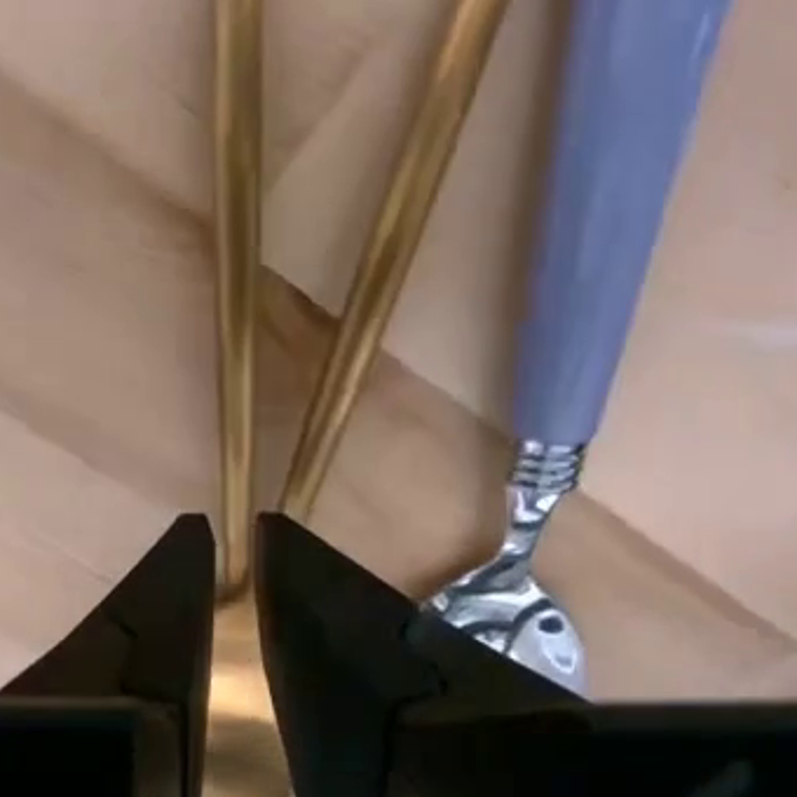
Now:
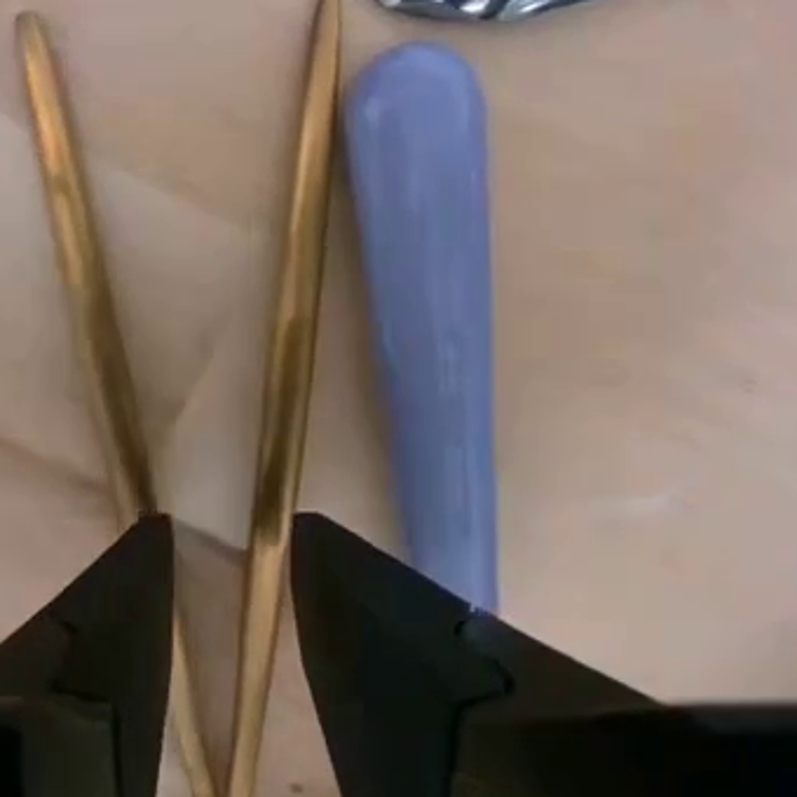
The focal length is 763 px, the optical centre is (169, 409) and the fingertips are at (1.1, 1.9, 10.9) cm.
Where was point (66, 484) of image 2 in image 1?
[158, 206]
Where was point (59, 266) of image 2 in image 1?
out of view
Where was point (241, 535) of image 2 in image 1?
[337, 300]
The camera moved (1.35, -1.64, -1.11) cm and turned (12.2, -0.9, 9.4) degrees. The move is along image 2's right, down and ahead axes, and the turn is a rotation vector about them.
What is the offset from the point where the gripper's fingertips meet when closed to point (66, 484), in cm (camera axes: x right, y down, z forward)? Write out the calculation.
Match in image 1: (158, 206)
Lens distortion: small
Corrected for the turn = (158, 206) rotated by (-12.2, 0.9, -9.4) degrees = (151, 376)
Shift in y = 376 - 484 = -108 px
Pixels from centre = 376 - 409 = -33 px
Depth = (focal length · move down - pixels from centre · move ahead) / shift = (763 · (-1.64) - (-33) · (-1.11)) / (-108) = (-1251.32 - 36.63) / (-108) = -1287.95 / (-108) = 11.9 cm
Right of the camera = (x - centre x) · depth / focal length = (66 - 169) · 11.9 / 763 = -1.6 cm
Down from the camera = (y - centre y) · depth / focal length = (484 - 409) · 11.9 / 763 = 1.2 cm
Offset = (right, down, depth) - fingertips = (-1.6, 1.2, 11.9) - (1.1, 1.9, 10.9) = (-2.7, -0.7, 1.0) cm
Between the fingers? maybe
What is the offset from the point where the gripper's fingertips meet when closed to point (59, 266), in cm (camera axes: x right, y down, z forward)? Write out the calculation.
Match in image 1: out of view, so can't triangulate
Estimated depth ≈ 10.9 cm
Right of the camera = (x - centre x) · depth / focal length = (59 - 169) · 10.9 / 763 = -1.6 cm
Down from the camera = (y - centre y) · depth / focal length = (266 - 409) · 10.9 / 763 = -2.0 cm
Offset = (right, down, depth) - fingertips = (-1.6, -2.0, 10.9) - (1.1, 1.9, 10.9) = (-2.7, -3.9, 0.0) cm
Between the fingers? no
